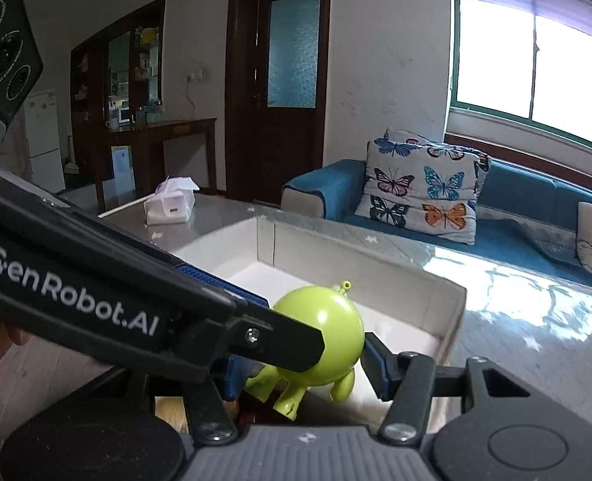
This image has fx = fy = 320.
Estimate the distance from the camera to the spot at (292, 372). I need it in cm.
It's roughly 12 centimeters from the lens.
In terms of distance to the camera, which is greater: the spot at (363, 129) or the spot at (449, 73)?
Farther: the spot at (363, 129)
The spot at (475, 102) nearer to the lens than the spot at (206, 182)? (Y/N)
Y.
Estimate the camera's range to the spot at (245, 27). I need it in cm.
Somewhere near 213 centimeters.
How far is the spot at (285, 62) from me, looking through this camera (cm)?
Estimated at 230 centimeters.
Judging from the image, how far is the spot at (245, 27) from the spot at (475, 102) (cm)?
193 centimeters or so.
